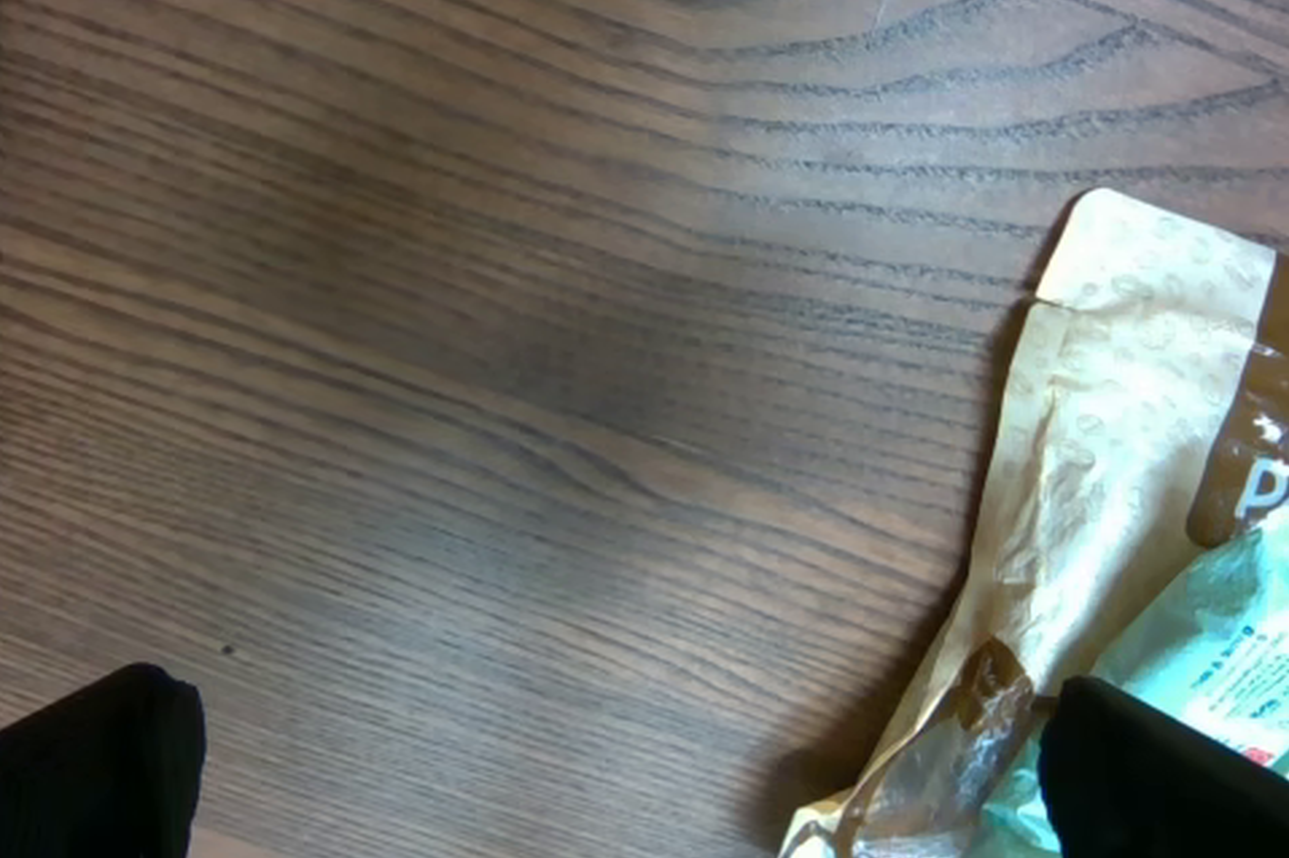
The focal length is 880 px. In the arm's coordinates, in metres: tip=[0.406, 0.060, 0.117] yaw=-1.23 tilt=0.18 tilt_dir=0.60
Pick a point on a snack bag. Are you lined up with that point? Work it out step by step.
Snack bag: at (1231, 394)
Spot straight below the gripper: (628, 407)
Offset right in the image: about 0.131 m
Offset up in the image: about 0.011 m
Image right, in the arm's axes = (cos(yaw), sin(yaw)) = (cos(-1.23), sin(-1.23)) = (0.334, -0.942)
Image up, in the arm's axes = (-sin(yaw), cos(yaw)) = (0.942, 0.334)
Move = offset right * image right + offset up * image up = 0.131 * (0.334, -0.942) + 0.011 * (0.942, 0.334) = (0.054, -0.120) m
Target = tip + move = (0.406, 0.060) + (0.054, -0.120) = (0.460, -0.060) m
Distance to move = sqrt(0.054^2 + (-0.120)^2) = 0.132 m
Lined up (within 0.02 m)? 0.132 >= 0.02, so no
